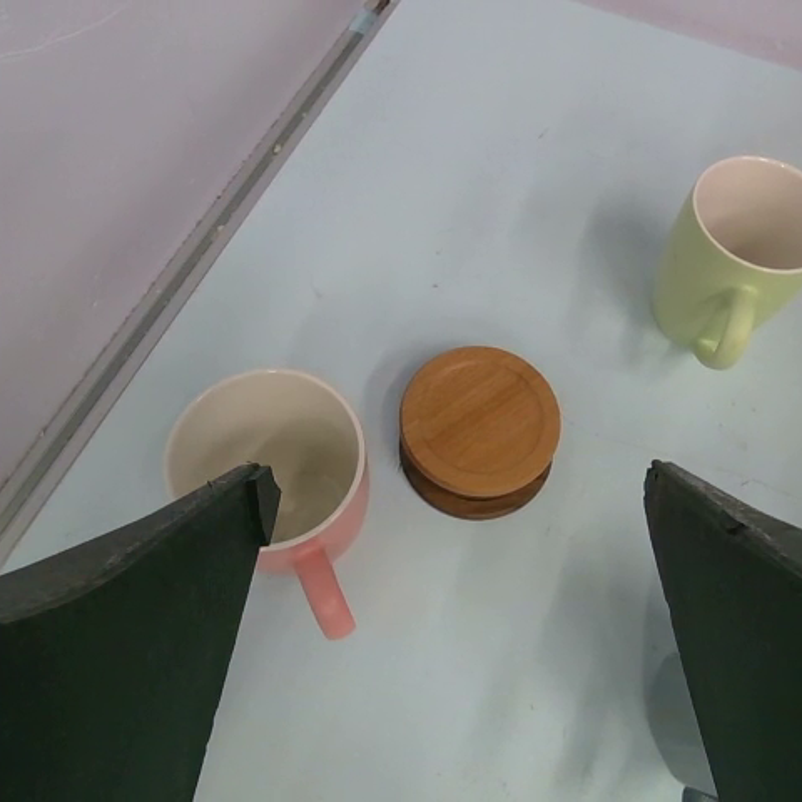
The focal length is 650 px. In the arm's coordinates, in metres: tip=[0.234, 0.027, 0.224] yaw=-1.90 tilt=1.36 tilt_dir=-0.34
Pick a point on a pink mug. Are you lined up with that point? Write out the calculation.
Pink mug: pixel (286, 421)
Spot straight below the gripper: (438, 630)
Offset right in the image ~ -0.076 m
Offset up in the image ~ 0.085 m
Image right, in the arm's axes = (cos(yaw), sin(yaw)) = (cos(-1.90), sin(-1.90)) = (-0.323, -0.946)
Image up, in the arm's axes = (-sin(yaw), cos(yaw)) = (0.946, -0.323)
Move = offset right * image right + offset up * image up = -0.076 * (-0.323, -0.946) + 0.085 * (0.946, -0.323) = (0.105, 0.044) m
Goal = tip + move = (0.234, 0.027) + (0.105, 0.044) = (0.339, 0.071) m
Length of the move = sqrt(0.105**2 + 0.044**2) = 0.114 m
Lined up (within 0.02 m)? 0.114 >= 0.02, so no
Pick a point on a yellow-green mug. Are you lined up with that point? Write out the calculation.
Yellow-green mug: pixel (759, 226)
Spot straight below the gripper: (438, 630)
Offset right in the image ~ 0.188 m
Offset up in the image ~ 0.220 m
Image right, in the arm's axes = (cos(yaw), sin(yaw)) = (cos(-1.90), sin(-1.90)) = (-0.323, -0.946)
Image up, in the arm's axes = (-sin(yaw), cos(yaw)) = (0.946, -0.323)
Move = offset right * image right + offset up * image up = 0.188 * (-0.323, -0.946) + 0.220 * (0.946, -0.323) = (0.147, -0.249) m
Goal = tip + move = (0.234, 0.027) + (0.147, -0.249) = (0.381, -0.222) m
Length of the move = sqrt(0.147**2 + (-0.249)**2) = 0.289 m
Lined up (within 0.02 m)? 0.289 >= 0.02, so no
